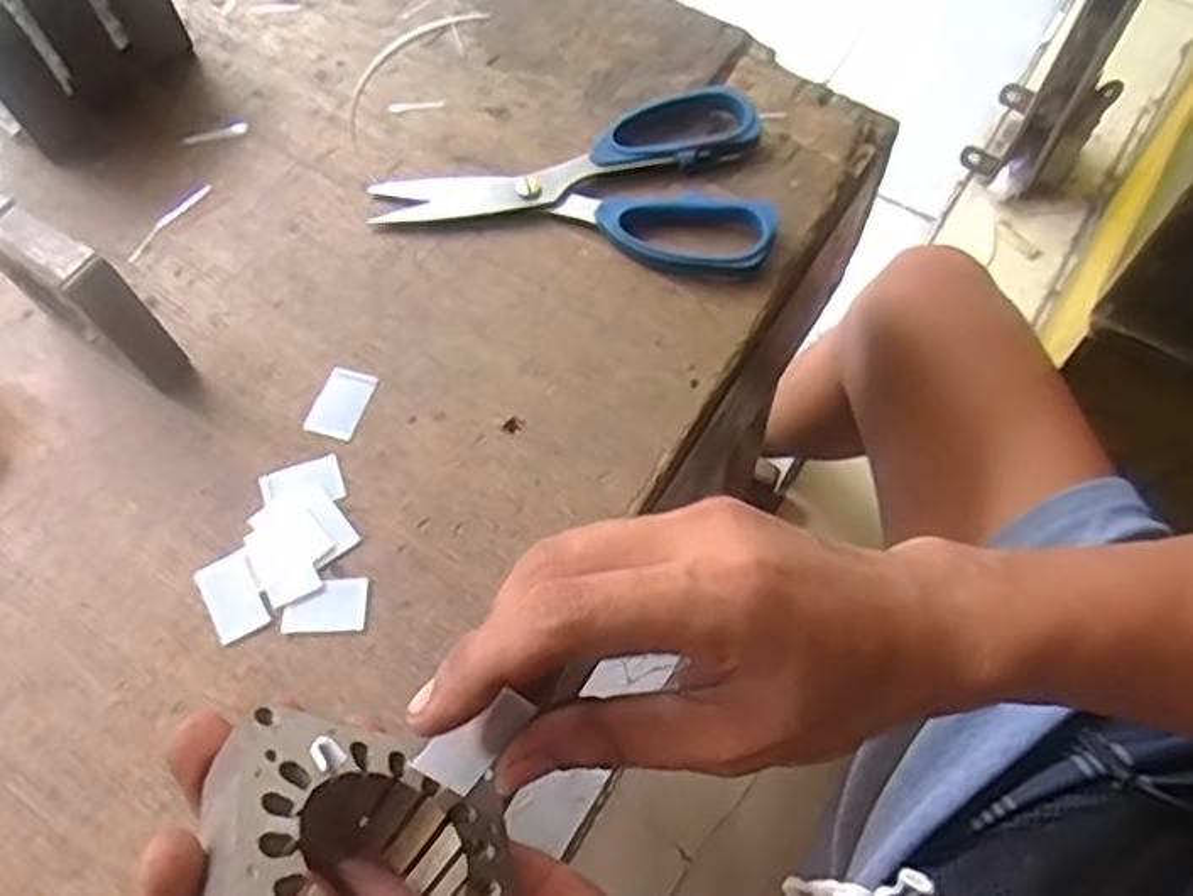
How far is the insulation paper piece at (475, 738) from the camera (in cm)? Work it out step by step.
Opposite edges: (515, 691), (436, 783)
Real size ≈ 3.2 cm
Apparent size = √((515 − 436)² + (783 − 691)²) = 121 px
Focal length ≈ 950 px
Depth = focal length × real size / apparent size = 950 × 3.2 / 121 = 25.1 cm
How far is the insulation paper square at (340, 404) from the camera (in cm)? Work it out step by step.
Opposite edges: (356, 371), (324, 437)
Real size ≈ 3.0 cm
Apparent size = √((356 − 324)² + (437 − 371)²) = 73 px
Depth = focal length × real size / apparent size = 950 × 3.0 / 73 = 39.0 cm
